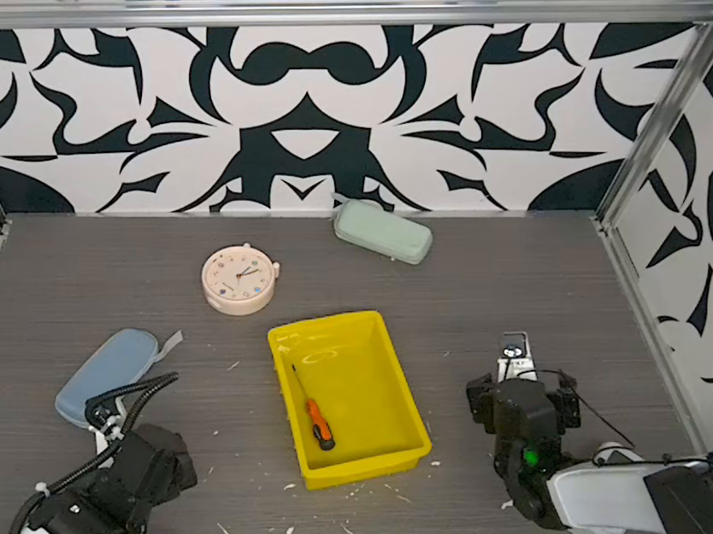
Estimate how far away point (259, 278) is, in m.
1.106
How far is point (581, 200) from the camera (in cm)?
127.8
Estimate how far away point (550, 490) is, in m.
0.678
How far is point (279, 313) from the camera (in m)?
1.102
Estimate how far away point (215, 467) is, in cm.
92.0
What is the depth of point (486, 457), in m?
0.933
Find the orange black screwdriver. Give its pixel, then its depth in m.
(325, 437), 0.924 m
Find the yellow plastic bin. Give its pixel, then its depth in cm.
(350, 366), 100.4 cm
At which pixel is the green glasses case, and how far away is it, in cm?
(410, 241), 116.4 cm
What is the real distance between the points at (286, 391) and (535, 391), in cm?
33.4
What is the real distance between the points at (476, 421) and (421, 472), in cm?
10.6
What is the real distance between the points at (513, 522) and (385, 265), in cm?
47.7
